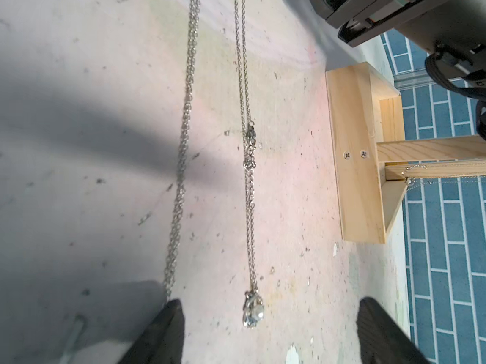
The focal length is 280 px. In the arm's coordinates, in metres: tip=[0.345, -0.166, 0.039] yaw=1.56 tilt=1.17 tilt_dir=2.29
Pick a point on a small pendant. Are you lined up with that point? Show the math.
Small pendant: pixel (253, 307)
Spot straight below the gripper: (200, 289)
Offset right in the picture ≈ 0.035 m
Offset up in the picture ≈ -0.017 m
Picture right, in the arm's axes = (cos(yaw), sin(yaw)) = (cos(1.56), sin(1.56)) = (0.011, 1.000)
Picture up, in the arm's axes = (-sin(yaw), cos(yaw)) = (-1.000, 0.011)
Move = offset right * picture right + offset up * picture up = 0.035 * (0.011, 1.000) + (-0.017) * (-1.000, 0.011) = (0.017, 0.035) m
New position = tip + move = (0.345, -0.166) + (0.017, 0.035) = (0.362, -0.131) m
Distance to move = sqrt(0.017^2 + 0.035^2) = 0.039 m
Lined up (within 0.02 m)? 0.039 >= 0.02, so no
